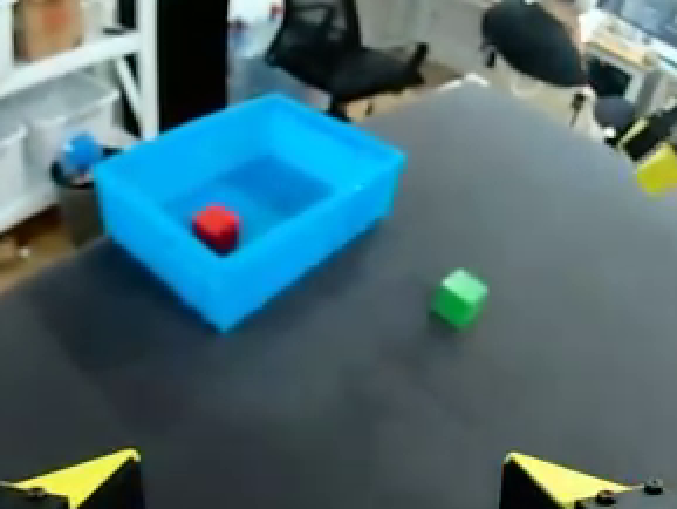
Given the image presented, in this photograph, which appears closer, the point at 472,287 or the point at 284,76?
the point at 472,287

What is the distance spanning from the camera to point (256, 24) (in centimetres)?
208.3

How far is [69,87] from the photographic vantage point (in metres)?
1.444

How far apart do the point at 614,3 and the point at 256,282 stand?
2.990 metres

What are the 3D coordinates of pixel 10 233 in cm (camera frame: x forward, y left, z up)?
(135.0, 105.9, 8.1)

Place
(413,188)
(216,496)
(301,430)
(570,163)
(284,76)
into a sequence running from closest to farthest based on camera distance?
1. (216,496)
2. (301,430)
3. (413,188)
4. (570,163)
5. (284,76)

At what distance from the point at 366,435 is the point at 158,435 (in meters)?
0.133

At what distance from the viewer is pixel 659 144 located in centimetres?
34.8

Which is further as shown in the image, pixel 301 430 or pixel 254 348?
pixel 254 348

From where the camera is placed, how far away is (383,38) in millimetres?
3019

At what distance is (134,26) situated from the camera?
1.568 metres

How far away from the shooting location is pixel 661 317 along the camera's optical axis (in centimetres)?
44.9

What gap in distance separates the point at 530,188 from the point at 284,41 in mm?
1434

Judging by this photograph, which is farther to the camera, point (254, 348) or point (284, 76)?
point (284, 76)

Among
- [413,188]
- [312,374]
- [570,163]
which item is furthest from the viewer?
[570,163]

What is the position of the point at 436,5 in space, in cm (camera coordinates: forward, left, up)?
(278.3, -62.2, 155.9)

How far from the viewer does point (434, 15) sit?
2831mm

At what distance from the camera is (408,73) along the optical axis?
5.529 feet

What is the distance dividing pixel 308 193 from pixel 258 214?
63mm

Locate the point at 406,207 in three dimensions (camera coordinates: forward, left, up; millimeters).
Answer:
(516, -71, 49)

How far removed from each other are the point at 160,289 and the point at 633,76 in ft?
7.959

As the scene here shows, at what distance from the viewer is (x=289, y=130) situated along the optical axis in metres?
0.512

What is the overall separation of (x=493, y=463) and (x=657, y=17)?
2.958m
